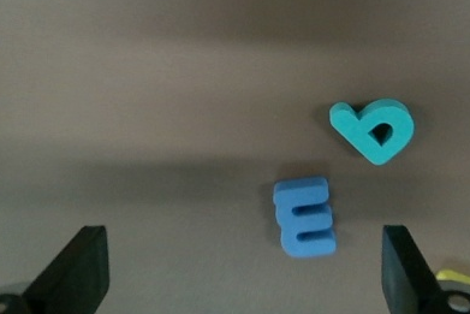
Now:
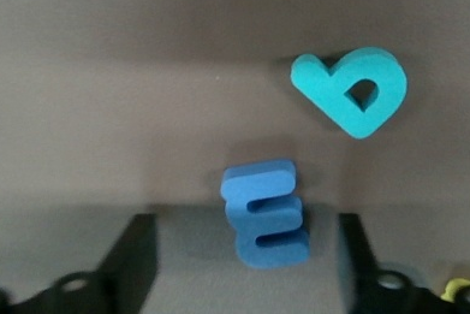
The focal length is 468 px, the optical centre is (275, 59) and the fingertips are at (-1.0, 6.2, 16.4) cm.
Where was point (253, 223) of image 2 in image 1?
[296, 224]
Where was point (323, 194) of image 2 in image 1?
[349, 202]
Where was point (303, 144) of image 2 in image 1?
[335, 166]
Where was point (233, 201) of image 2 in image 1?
[281, 207]
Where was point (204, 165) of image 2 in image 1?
[260, 178]
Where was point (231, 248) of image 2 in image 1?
[277, 240]
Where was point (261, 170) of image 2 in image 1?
[303, 185]
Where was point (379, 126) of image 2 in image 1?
[392, 157]
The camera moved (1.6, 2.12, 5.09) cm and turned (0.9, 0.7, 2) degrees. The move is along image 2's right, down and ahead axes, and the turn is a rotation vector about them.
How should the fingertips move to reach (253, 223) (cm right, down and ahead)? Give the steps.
In image 1: (296, 224)
Lens distortion: small
With the camera's turn undone = (296, 224) rotated by (-0.9, -0.7, -2) degrees = (296, 231)
Disparity in x = 296 - 253 = 43 px
Pixels from centre = 296 - 275 = 21 px
Depth = (focal length · move right - pixels from centre · move ahead) / disparity = (468 · 1.6 - 21 · 5.09) / 43 = (748.8 - 106.89) / 43 = 641.91 / 43 = 14.9 cm
Right of the camera = (x - centre x) · depth / focal length = (253 - 275) · 14.9 / 468 = -0.7 cm
Down from the camera = (y - centre y) · depth / focal length = (223 - 59) · 14.9 / 468 = 5.2 cm
From the fingertips = (right, down, depth) - fingertips = (-0.7, 5.2, 14.9) - (-1.0, 6.2, 16.4) = (0.3, -1.0, -1.5) cm
Between the fingers? maybe
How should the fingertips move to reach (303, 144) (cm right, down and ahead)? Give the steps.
In image 1: (335, 166)
Lens distortion: small
With the camera's turn undone = (335, 166) rotated by (-0.9, -0.7, -2) degrees = (333, 172)
Disparity in x = 333 - 303 = 30 px
Pixels from centre = 333 - 275 = 58 px
Depth = (focal length · move right - pixels from centre · move ahead) / disparity = (468 · 1.6 - 58 · 5.09) / 30 = (748.8 - 295.22) / 30 = 453.58 / 30 = 15.1 cm
Right of the camera = (x - centre x) · depth / focal length = (303 - 275) · 15.1 / 468 = 0.9 cm
Down from the camera = (y - centre y) · depth / focal length = (144 - 59) · 15.1 / 468 = 2.7 cm
From the fingertips = (right, down, depth) - fingertips = (0.9, 2.7, 15.1) - (-1.0, 6.2, 16.4) = (1.9, -3.5, -1.3) cm
Between the fingers? no
